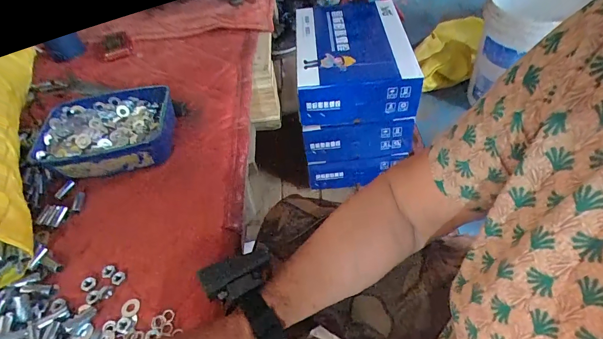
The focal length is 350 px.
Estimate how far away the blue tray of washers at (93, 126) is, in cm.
58.7
